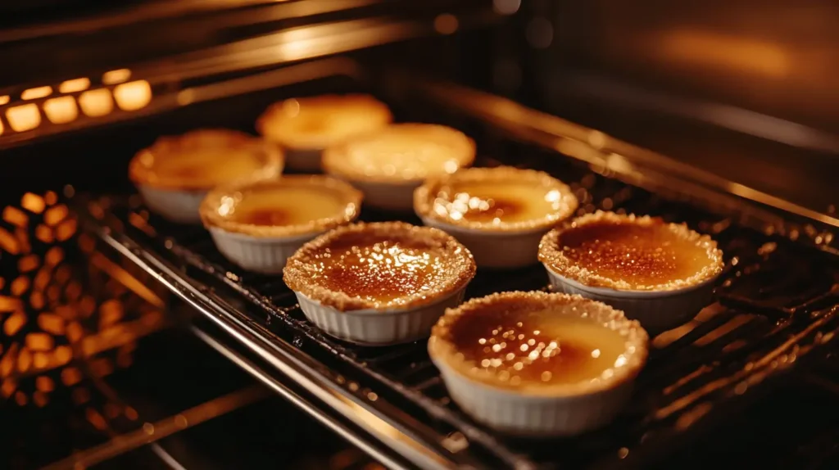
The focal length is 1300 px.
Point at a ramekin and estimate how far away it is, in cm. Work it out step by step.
Position in the image: (548, 399)
Edges: (444, 381), (638, 372)
Apparent span = √((638 - 444)² + (381 - 372)²) = 194 px
Actual span ≈ 9.0 cm
Distance from the camera = focal length · actual span / apparent span = 1300 · 9.0 / 194 = 60.3 cm
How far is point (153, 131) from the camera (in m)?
0.880
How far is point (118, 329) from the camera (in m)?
0.863
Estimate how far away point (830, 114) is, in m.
0.784
